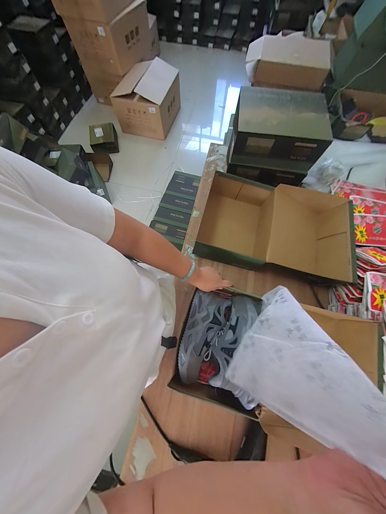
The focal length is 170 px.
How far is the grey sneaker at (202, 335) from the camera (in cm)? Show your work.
Edge pixels: (216, 292), (185, 383)
Actual span parallel to the image plane ≈ 30.5 cm
Span in the image = sqrt((216 - 185)^2 + (383 - 292)^2) = 96 px
Distance = focal length * actual span / span in the image = 170 * 30.5 / 96 = 54.0 cm
